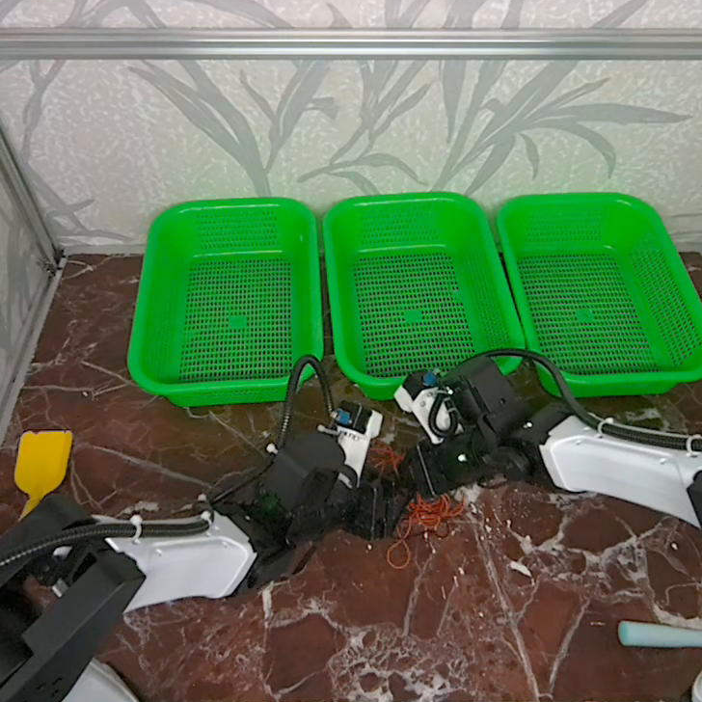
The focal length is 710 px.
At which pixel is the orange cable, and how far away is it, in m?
(456, 529), 0.920 m
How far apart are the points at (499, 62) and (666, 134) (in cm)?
31.1
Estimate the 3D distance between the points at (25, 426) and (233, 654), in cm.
44.6
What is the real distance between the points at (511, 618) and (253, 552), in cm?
37.8
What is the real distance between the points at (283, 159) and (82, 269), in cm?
39.8
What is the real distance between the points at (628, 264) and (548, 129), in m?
0.278
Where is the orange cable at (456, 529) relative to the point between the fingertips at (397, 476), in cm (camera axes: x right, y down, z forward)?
7.7, 7.0, 0.6
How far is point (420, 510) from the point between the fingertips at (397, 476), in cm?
5.1
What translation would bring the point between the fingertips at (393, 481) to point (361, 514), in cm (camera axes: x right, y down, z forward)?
-4.2, 1.4, -9.5
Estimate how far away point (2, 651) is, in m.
0.447
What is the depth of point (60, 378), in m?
1.073
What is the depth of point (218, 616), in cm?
85.1
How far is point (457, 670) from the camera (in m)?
0.811
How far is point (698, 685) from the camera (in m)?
0.647
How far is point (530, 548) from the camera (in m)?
0.906
